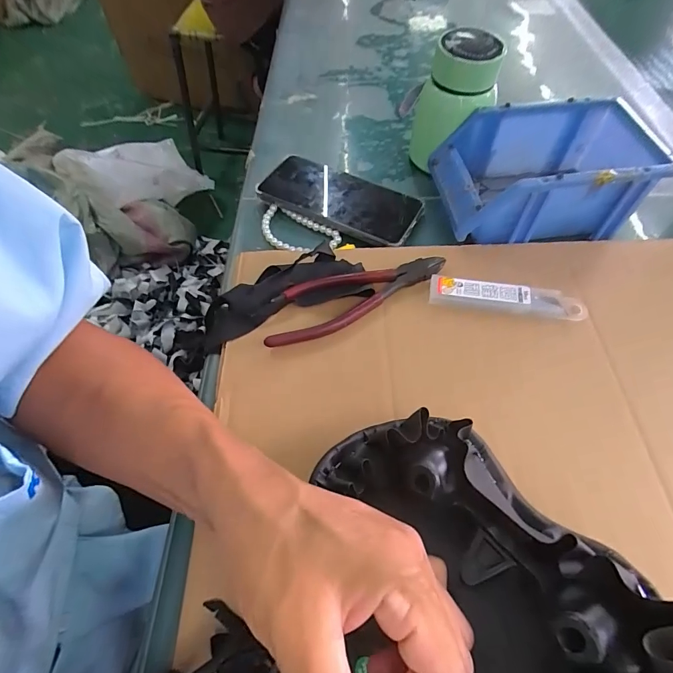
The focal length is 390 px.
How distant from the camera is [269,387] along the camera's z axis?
292 millimetres

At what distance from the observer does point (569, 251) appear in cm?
36.3

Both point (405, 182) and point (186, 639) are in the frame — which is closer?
point (186, 639)

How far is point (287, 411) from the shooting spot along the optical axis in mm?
290

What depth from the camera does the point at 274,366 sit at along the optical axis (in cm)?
29.9

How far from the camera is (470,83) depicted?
37.2 cm

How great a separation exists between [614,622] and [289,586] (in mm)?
127

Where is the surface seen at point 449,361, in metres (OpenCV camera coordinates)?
(0.088, 0.020, 0.304)

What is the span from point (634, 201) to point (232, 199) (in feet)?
4.613

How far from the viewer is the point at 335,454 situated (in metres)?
0.214

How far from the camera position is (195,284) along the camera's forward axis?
1240 millimetres

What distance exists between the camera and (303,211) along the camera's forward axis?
0.395m

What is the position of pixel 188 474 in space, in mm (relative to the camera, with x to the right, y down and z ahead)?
(-69, 64, 181)

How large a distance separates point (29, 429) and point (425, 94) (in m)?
0.464

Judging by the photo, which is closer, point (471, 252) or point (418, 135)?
point (471, 252)

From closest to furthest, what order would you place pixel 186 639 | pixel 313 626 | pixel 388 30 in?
pixel 313 626 → pixel 186 639 → pixel 388 30

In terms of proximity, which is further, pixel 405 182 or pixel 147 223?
pixel 147 223

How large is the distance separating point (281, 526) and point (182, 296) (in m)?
1.135

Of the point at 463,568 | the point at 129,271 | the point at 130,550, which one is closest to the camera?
the point at 463,568

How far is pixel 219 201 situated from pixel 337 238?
133.0 centimetres

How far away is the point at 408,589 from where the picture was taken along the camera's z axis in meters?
0.135

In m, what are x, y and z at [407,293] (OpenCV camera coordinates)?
(0.062, -0.037, 0.338)

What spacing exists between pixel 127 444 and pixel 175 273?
1188mm
